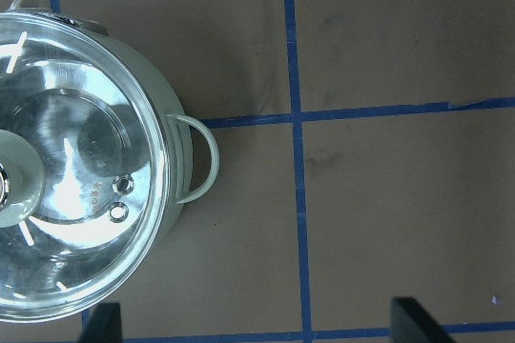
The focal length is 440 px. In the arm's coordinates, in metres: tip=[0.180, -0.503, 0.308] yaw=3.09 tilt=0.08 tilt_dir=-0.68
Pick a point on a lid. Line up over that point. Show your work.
Lid: pixel (40, 165)
Spot straight below the gripper: (251, 187)
Error right in the picture ≈ -0.148 m
Error up in the picture ≈ 0.040 m
Picture right, in the arm's axes = (cos(yaw), sin(yaw)) = (cos(3.09), sin(3.09)) = (-0.999, 0.052)
Picture up, in the arm's axes = (-sin(yaw), cos(yaw)) = (-0.052, -0.999)
Move = error right × picture right + error up × picture up = -0.148 × (-0.999, 0.052) + 0.040 × (-0.052, -0.999) = (0.146, -0.048) m
Goal = tip + move = (0.180, -0.503) + (0.146, -0.048) = (0.326, -0.551) m
Length of the move = √(0.146² + (-0.048)²) = 0.154 m
Lined up already (within 0.02 m)? 0.154 ≥ 0.02, so no
